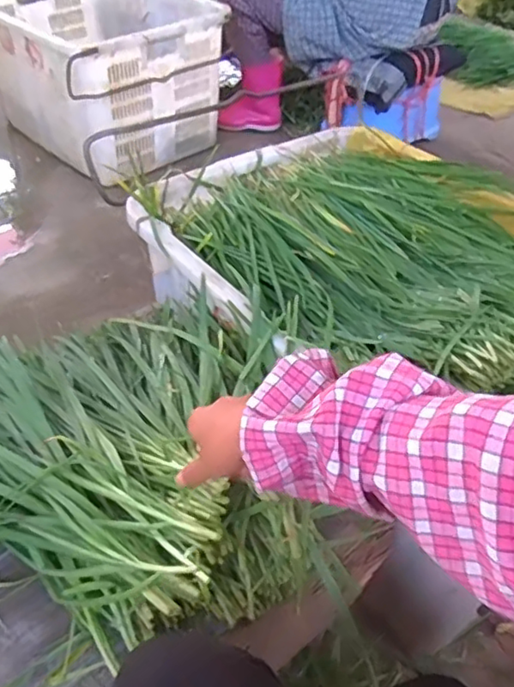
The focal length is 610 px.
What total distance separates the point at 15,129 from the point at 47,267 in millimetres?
747

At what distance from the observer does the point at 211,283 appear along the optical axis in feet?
2.341

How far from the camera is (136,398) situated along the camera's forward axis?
23.27 inches

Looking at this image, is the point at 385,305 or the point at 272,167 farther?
the point at 272,167

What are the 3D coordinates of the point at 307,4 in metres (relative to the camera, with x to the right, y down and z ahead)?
(0.126, -0.853, 1.595)

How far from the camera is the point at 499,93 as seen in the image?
2.070 metres

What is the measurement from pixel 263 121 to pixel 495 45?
3.269 ft

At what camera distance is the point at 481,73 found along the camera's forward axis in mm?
2176

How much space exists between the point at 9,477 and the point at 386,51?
1474 mm

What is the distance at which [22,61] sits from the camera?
5.190ft

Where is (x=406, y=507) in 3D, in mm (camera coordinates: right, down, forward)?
(69, 76, 285)

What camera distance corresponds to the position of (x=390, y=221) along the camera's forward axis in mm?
870

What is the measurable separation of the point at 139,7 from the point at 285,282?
1438 mm

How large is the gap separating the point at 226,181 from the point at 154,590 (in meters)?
0.658

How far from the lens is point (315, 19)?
5.244 ft

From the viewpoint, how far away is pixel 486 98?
81.34 inches

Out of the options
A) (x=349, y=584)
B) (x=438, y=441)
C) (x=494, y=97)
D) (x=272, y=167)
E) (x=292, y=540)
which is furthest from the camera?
(x=494, y=97)

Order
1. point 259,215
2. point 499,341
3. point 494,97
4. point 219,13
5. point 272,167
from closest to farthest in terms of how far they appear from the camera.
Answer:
point 499,341 < point 259,215 < point 272,167 < point 219,13 < point 494,97

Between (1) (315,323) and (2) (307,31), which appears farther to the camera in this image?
(2) (307,31)

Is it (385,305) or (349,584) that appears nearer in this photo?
(349,584)

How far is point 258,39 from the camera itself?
1.686 meters

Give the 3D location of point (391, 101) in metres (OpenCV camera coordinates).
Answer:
(0.345, -0.619, 1.623)

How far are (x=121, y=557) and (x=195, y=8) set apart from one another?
1.607m
